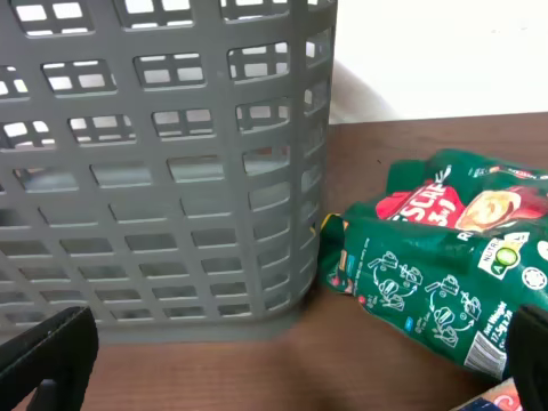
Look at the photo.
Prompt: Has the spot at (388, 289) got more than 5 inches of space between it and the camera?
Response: yes

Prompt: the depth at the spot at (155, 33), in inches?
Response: 5.6 inches

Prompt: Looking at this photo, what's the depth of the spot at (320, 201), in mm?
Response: 227 millimetres

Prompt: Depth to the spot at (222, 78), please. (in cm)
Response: 15.1 centimetres

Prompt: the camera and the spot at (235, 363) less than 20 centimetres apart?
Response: no

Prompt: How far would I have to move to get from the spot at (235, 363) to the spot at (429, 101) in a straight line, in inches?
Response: 19.9 inches

